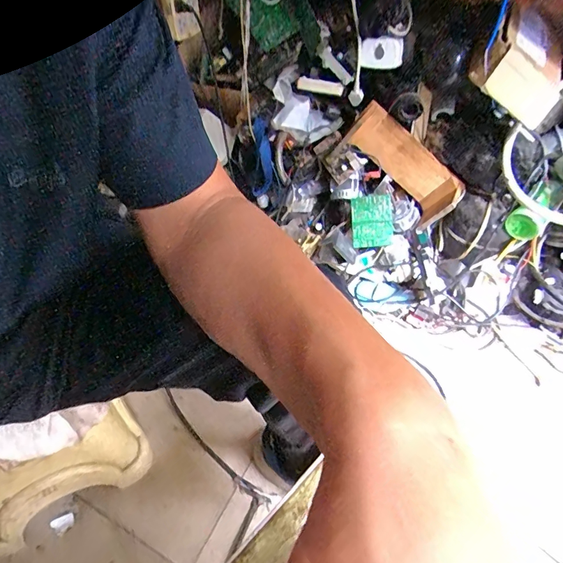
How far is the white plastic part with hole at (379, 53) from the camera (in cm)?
86.2
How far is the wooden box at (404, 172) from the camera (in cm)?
98.1
